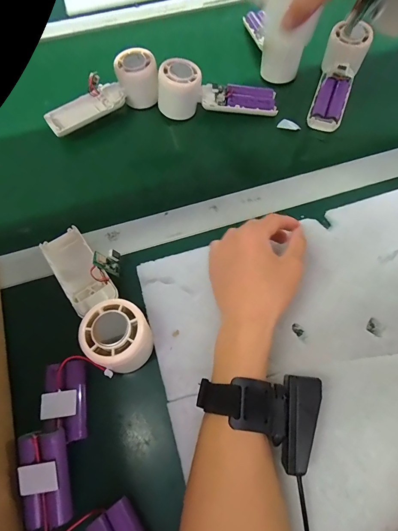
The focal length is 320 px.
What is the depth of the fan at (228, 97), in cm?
42.7
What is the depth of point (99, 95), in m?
0.41
